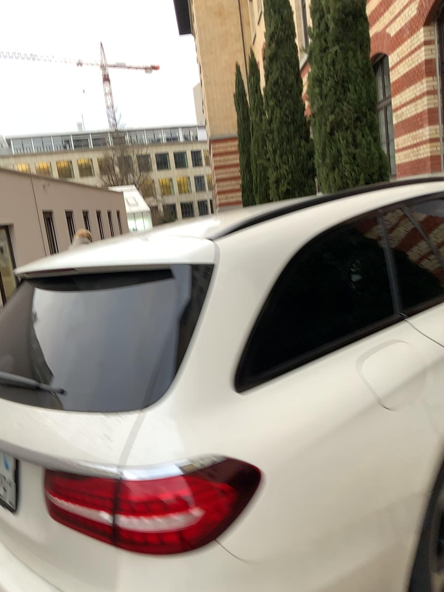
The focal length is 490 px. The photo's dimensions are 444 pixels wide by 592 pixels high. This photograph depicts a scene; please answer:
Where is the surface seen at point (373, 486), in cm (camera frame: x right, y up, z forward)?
(37, -46, 120)

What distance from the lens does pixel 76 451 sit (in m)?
1.09

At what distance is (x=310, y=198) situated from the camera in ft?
5.51

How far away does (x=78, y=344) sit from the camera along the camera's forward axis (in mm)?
1275

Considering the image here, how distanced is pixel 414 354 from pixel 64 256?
3.55ft

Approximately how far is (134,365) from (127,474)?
25 centimetres

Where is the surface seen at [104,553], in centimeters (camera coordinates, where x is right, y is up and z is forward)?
(-25, -54, 104)

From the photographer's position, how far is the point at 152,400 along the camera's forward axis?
3.55ft

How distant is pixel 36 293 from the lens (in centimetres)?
167

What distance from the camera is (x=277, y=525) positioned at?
1030 millimetres

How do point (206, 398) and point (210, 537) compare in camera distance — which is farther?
point (206, 398)

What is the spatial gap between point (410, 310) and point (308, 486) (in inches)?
29.8

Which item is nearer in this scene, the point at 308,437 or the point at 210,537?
the point at 210,537

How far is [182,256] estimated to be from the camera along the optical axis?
50.5 inches

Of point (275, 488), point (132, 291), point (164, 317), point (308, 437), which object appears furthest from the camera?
point (132, 291)

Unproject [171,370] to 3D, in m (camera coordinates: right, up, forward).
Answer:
(-0.11, -0.17, 1.11)

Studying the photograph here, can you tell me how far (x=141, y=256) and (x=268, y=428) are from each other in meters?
0.56

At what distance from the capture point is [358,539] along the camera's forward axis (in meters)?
1.16

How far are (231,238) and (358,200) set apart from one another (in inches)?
23.0

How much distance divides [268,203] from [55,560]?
1273mm

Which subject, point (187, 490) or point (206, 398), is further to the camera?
point (206, 398)

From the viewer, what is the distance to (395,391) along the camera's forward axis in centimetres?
133

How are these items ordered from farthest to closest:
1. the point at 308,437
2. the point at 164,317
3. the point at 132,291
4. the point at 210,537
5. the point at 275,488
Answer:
1. the point at 132,291
2. the point at 164,317
3. the point at 308,437
4. the point at 275,488
5. the point at 210,537
